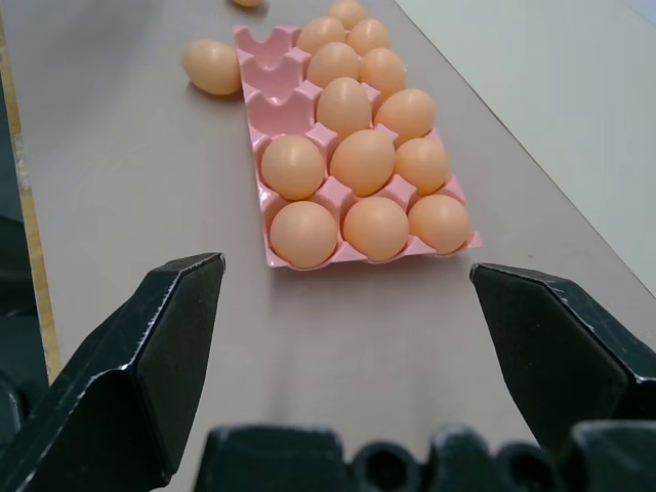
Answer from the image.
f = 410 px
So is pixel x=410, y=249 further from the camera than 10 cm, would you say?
yes
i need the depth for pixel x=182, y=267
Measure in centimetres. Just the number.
7.9
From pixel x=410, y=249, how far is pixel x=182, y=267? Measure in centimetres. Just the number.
17.7
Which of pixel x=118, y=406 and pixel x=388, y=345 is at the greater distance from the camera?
pixel x=388, y=345
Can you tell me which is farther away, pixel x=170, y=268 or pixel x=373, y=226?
pixel x=373, y=226
